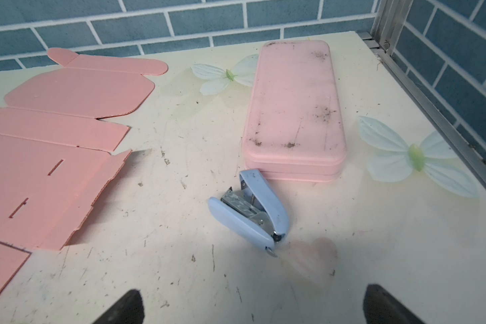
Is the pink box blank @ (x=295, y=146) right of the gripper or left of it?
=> right
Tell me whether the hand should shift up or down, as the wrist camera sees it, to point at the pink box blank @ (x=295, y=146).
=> up
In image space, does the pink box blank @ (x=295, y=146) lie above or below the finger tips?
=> above
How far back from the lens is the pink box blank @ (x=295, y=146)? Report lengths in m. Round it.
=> 0.19
